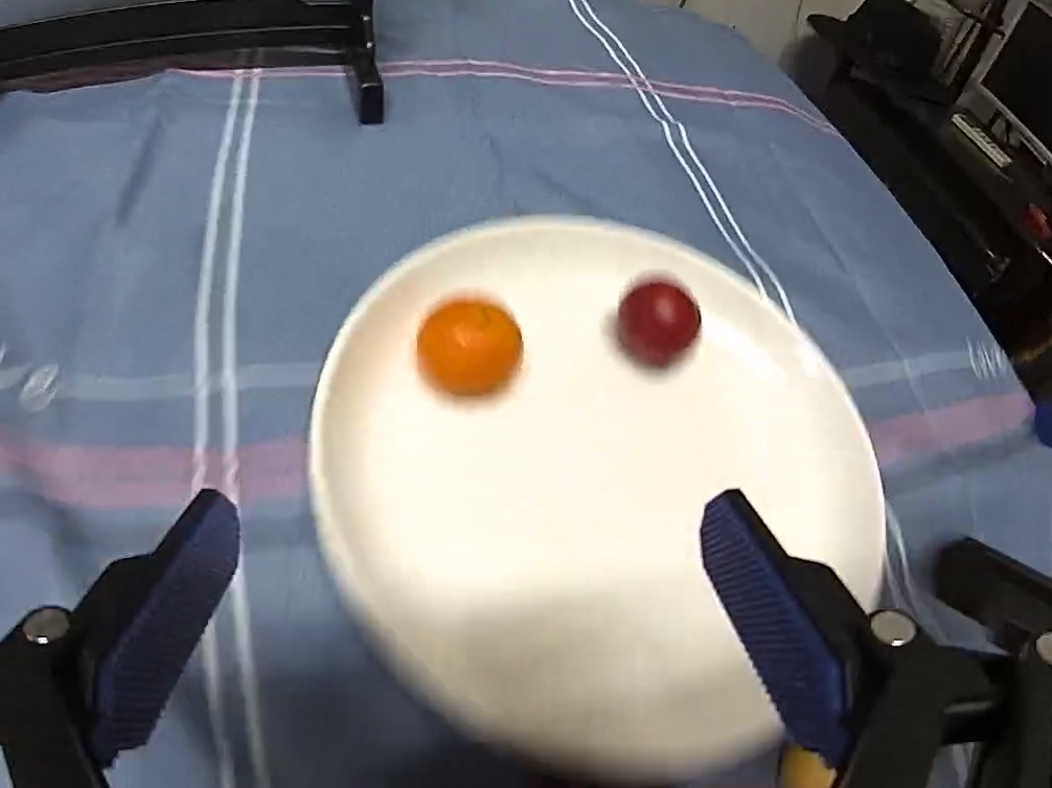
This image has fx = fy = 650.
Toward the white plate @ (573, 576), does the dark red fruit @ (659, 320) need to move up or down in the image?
down
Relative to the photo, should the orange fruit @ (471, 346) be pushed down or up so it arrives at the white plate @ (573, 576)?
down
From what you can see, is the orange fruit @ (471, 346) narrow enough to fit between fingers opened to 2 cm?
no
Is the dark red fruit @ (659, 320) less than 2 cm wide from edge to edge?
no
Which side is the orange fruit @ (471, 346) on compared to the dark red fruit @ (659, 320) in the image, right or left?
left
